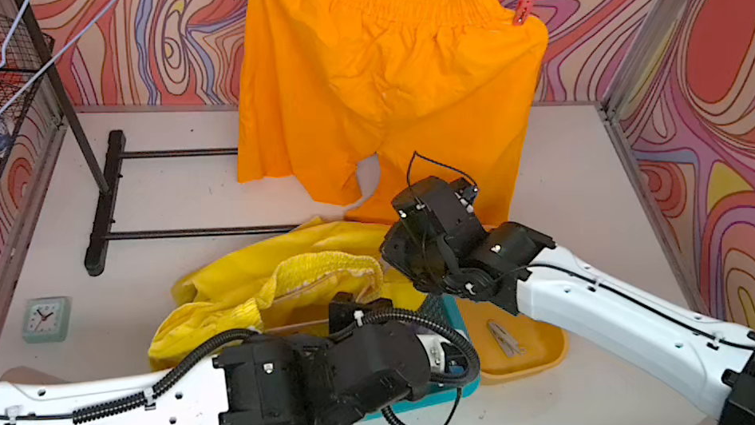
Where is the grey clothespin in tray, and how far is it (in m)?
(510, 345), 0.874 m
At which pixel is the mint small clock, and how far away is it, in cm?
(49, 318), 90.9 cm
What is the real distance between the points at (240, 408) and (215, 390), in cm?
2.5
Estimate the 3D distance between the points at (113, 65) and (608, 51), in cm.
99.2
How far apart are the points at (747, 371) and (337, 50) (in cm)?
54.1
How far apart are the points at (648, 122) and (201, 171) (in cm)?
88.1
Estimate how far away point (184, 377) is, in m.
0.454
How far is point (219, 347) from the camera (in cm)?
48.0
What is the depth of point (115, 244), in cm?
102.0
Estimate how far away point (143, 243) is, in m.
1.036
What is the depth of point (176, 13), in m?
1.097
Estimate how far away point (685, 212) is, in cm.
104.7
